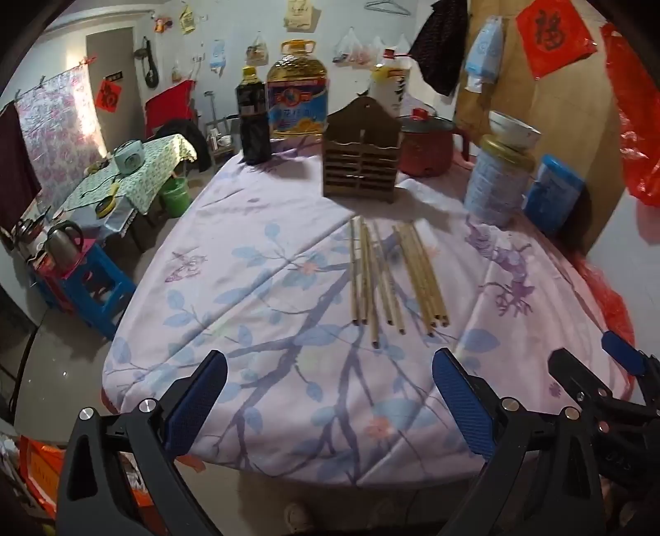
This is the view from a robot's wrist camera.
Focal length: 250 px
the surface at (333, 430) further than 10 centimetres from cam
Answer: yes
